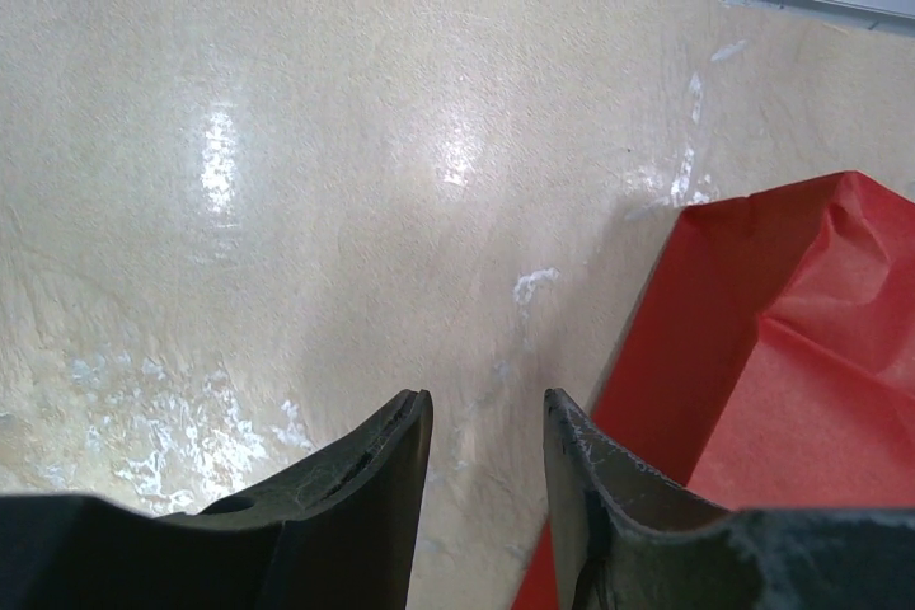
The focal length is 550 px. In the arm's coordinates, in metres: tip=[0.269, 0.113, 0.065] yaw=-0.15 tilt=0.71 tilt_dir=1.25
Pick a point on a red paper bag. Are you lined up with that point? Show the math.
Red paper bag: at (824, 381)
Where the gripper would land if lowered vertically: (470, 353)
Error right in the image ≈ 0.074 m
Error up in the image ≈ 0.012 m, ignoring height (the point only appears below the landing spot because of the viewpoint)
Image right, in the arm's axes = (cos(yaw), sin(yaw)) = (cos(-0.15), sin(-0.15)) = (0.989, -0.149)
Image up, in the arm's axes = (-sin(yaw), cos(yaw)) = (0.149, 0.989)
Move = error right × image right + error up × image up = 0.074 × (0.989, -0.149) + 0.012 × (0.149, 0.989) = (0.075, 0.001) m
New position = tip + move = (0.269, 0.113) + (0.075, 0.001) = (0.344, 0.114) m
Distance to move = √(0.075² + 0.001²) = 0.075 m
Lined up (within 0.02 m)? 0.075 ≥ 0.02, so no
